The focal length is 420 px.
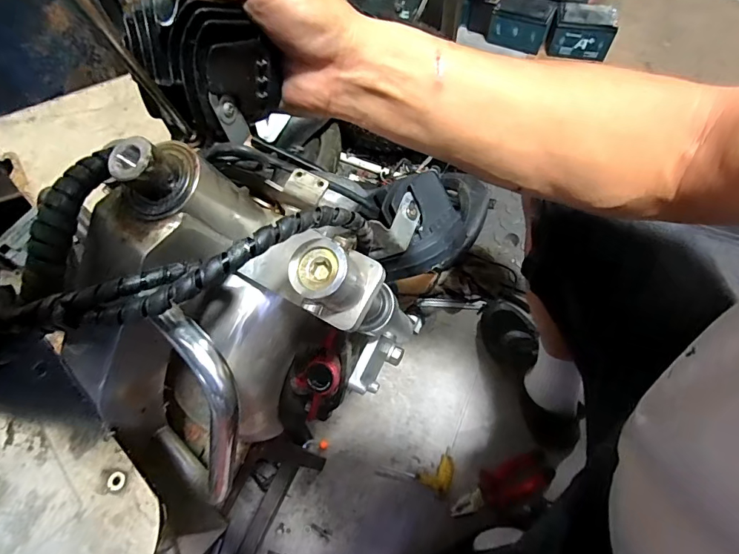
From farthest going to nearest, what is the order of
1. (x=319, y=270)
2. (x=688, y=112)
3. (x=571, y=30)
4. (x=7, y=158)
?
1. (x=571, y=30)
2. (x=7, y=158)
3. (x=688, y=112)
4. (x=319, y=270)

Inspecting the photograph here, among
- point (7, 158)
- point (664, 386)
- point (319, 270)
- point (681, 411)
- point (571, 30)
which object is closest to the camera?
point (319, 270)

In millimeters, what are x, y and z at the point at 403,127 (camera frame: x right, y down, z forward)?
(24, -107, 302)

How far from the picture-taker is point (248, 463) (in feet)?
1.454

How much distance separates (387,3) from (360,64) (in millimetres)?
1215

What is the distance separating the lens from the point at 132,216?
0.227 meters

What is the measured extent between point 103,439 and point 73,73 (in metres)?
0.776

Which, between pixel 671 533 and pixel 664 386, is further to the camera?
pixel 664 386

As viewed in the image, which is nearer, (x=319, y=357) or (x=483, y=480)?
(x=319, y=357)

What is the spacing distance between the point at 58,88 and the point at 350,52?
76.5 centimetres

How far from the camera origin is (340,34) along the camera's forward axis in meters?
0.260

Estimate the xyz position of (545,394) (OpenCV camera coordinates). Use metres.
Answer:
(0.293, 0.196, 0.708)

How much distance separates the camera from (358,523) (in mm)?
740

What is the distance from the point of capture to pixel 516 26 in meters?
1.130

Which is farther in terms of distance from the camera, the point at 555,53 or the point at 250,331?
the point at 555,53

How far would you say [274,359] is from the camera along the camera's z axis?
1.064 ft

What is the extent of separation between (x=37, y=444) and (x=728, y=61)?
1850mm

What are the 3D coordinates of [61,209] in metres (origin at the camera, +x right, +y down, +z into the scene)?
(-0.164, -0.036, 0.225)

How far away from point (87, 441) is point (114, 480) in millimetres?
34

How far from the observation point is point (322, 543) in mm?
718

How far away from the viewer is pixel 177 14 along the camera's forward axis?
0.768 ft

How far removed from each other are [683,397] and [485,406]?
1.724 ft

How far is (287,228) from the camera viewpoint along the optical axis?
204 millimetres
